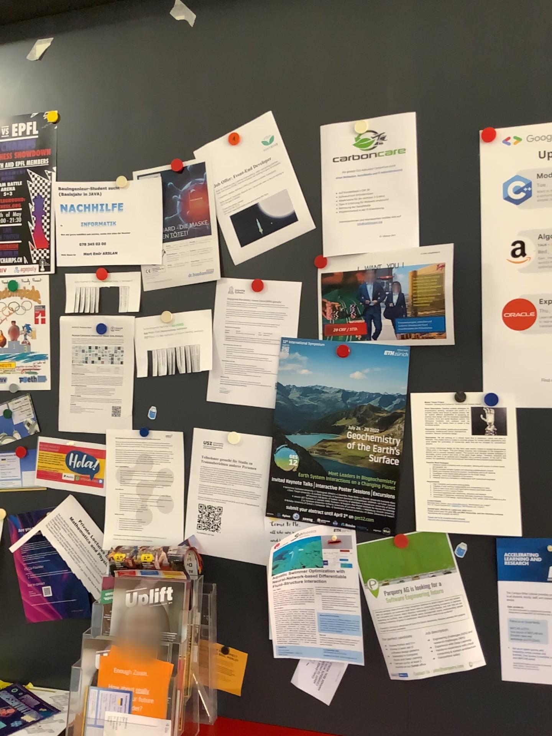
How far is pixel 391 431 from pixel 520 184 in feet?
1.92

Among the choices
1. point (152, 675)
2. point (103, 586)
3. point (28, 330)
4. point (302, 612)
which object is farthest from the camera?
point (28, 330)

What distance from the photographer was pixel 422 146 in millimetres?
1326

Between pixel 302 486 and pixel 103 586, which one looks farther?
pixel 103 586

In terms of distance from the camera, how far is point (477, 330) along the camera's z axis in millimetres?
1291

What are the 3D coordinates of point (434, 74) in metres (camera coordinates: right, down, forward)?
(0.34, -0.62, 1.32)

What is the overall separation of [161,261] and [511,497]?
3.14 feet

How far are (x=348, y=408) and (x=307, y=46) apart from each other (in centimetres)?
83

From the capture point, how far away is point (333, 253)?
138cm

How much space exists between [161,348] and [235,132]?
54cm

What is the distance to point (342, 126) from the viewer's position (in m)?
1.38

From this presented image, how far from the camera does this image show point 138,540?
151cm

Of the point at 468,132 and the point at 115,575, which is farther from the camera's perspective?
the point at 115,575

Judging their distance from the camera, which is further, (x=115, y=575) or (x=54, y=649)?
(x=54, y=649)

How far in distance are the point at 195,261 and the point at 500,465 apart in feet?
2.71

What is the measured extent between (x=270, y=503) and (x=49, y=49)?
50.9 inches

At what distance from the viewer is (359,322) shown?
1.35 metres

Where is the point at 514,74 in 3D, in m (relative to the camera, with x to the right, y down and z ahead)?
(0.50, -0.59, 1.28)

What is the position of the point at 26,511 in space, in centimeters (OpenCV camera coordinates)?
(-65, 40, 161)

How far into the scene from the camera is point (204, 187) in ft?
4.83

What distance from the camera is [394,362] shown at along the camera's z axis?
52.4 inches

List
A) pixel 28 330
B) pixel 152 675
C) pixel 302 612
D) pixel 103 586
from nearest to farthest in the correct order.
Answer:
pixel 152 675
pixel 302 612
pixel 103 586
pixel 28 330

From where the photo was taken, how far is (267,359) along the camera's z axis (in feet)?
4.67
